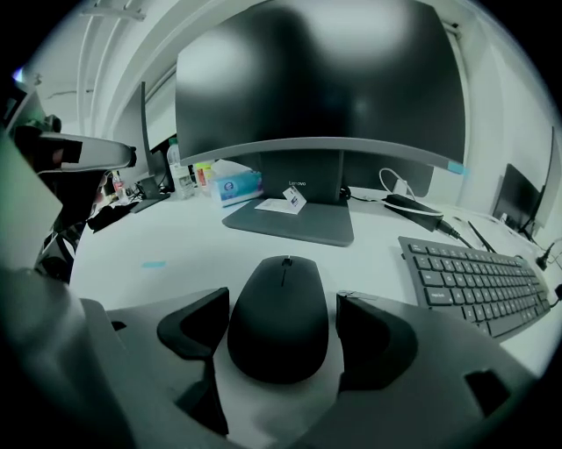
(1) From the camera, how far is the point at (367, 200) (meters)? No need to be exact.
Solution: About 0.29 m.
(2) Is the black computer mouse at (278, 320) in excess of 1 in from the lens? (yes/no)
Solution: Yes.
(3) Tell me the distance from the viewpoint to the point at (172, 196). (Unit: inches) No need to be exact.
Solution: About 19 in.
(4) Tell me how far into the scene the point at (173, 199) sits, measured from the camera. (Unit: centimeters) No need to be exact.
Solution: About 44 cm.
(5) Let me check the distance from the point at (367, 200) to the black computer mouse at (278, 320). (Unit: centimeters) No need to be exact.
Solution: About 33 cm.
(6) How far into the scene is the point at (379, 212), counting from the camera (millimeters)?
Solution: About 238 mm.
